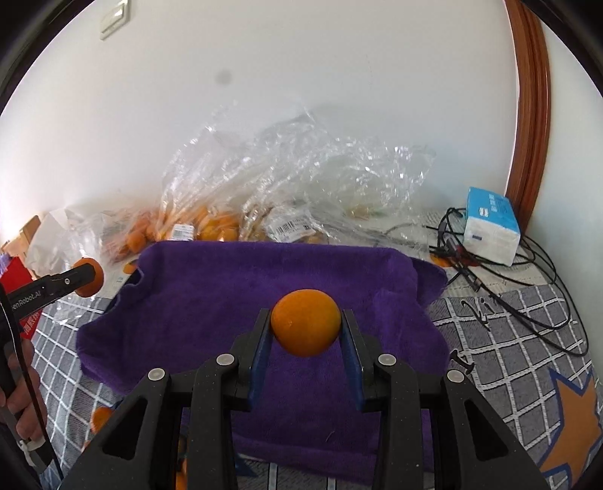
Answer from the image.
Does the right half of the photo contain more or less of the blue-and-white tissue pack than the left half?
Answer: more
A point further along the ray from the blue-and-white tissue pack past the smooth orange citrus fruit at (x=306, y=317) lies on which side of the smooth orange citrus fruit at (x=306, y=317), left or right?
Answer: left
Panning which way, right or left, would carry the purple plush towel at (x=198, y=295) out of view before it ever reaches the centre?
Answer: right
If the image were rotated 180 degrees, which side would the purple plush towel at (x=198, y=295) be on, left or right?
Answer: right
